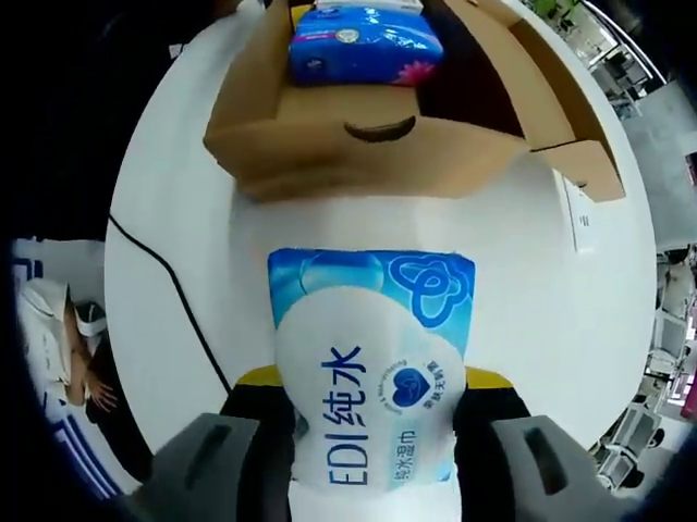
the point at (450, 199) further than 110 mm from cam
yes
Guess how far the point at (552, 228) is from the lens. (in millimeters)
179 mm
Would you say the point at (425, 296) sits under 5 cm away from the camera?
no
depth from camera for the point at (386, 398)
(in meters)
0.065 m
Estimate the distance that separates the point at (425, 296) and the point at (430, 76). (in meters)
0.204 m
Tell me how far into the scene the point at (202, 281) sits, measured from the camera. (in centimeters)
15.4 cm
